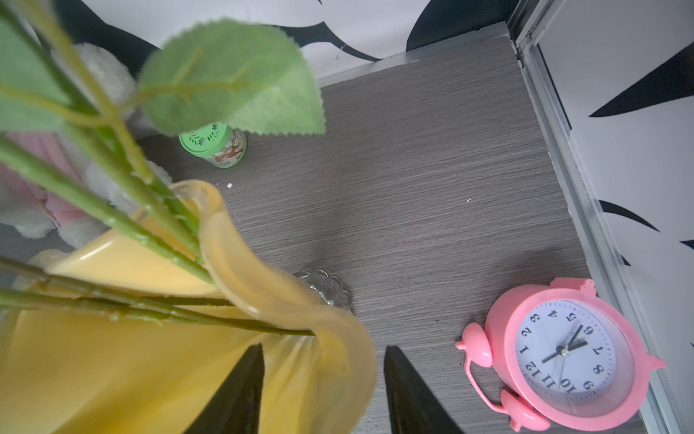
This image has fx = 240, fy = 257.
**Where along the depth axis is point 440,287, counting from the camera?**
Its depth is about 27 centimeters.

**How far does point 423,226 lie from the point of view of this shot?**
It's 28 centimeters away.

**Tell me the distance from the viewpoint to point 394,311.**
Roughly 27 centimeters from the viewpoint.

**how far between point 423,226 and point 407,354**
That's roughly 13 centimeters.

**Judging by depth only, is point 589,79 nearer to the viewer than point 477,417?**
no

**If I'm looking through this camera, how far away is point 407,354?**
I'd estimate 26 centimeters.

